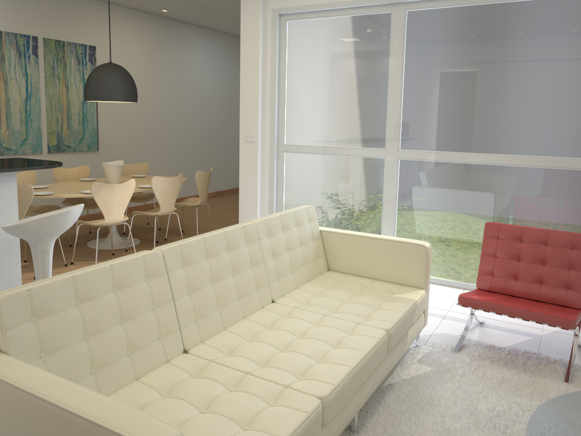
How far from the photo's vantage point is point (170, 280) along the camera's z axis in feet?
7.88

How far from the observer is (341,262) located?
3.69 m

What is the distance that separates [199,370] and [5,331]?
2.72ft

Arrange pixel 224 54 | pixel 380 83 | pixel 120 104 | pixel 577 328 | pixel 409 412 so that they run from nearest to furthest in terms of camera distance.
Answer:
pixel 409 412, pixel 577 328, pixel 380 83, pixel 120 104, pixel 224 54

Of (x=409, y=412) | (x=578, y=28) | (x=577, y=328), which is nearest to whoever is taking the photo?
(x=409, y=412)

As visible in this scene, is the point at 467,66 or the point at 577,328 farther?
the point at 467,66

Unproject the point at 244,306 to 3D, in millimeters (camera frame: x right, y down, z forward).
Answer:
(-254, 491, 2847)

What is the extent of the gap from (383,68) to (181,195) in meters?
5.28

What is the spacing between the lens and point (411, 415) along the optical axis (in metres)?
2.73

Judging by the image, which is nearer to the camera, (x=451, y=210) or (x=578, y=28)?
(x=578, y=28)

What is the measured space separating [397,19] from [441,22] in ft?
1.36

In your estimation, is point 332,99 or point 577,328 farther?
point 332,99

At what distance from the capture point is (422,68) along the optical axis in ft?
15.3

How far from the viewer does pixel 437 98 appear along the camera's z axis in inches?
182

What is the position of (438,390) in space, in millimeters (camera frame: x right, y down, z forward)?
(858, 994, 2996)

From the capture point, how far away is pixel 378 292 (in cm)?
332

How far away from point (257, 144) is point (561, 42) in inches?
119

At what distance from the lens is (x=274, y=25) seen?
528 cm

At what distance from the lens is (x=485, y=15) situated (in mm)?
4320

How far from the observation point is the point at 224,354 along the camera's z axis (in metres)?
2.45

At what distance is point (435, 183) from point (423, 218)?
35 cm

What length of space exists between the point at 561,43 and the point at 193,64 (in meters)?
6.45

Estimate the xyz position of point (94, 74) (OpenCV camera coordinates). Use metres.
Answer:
(-2.22, -1.62, 5.65)
